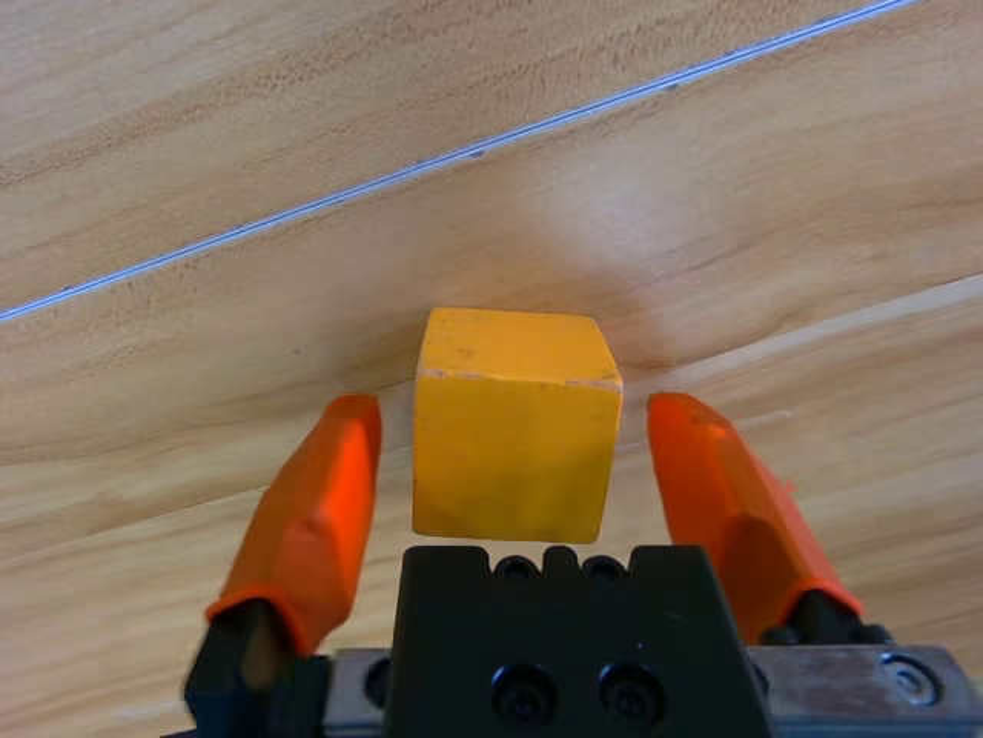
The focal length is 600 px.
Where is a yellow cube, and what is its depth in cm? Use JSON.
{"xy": [516, 414], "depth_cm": 11.6}
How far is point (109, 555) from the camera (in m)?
0.181
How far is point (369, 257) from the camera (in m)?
0.142
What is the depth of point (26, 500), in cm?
17.3
